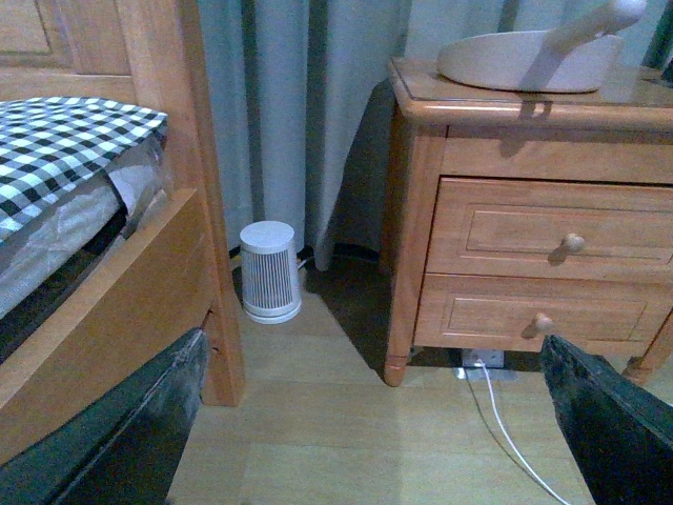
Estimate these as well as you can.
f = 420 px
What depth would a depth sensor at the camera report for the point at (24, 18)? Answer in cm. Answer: around 42.3 centimetres
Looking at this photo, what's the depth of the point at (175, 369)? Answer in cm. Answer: around 8.4 centimetres
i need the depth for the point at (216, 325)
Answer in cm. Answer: around 60.1 centimetres
